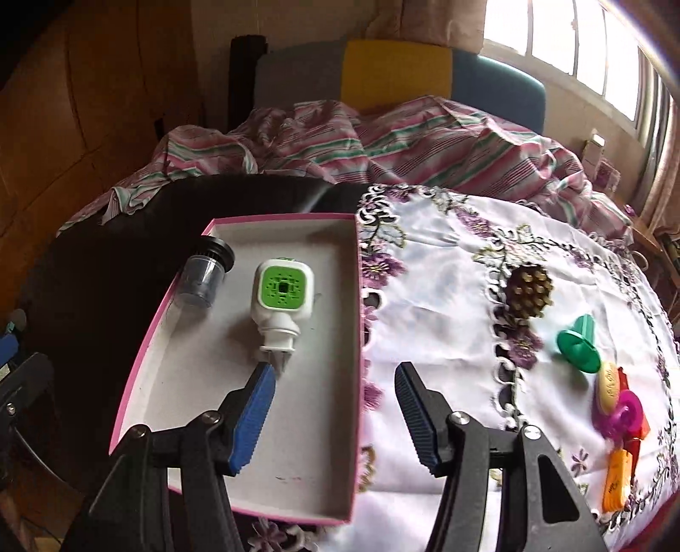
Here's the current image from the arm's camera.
Of the box at (297,432) and the cone at (529,291), the one with the larger depth is the cone.
From the lens, the cloth at (446,297) is about 10.2 inches away.
In this image, the depth of the surface at (149,375) is roughly 7.4 inches.
Depth-wise, the surface at (225,122) exceeds the surface at (538,255) by 25.3 inches.
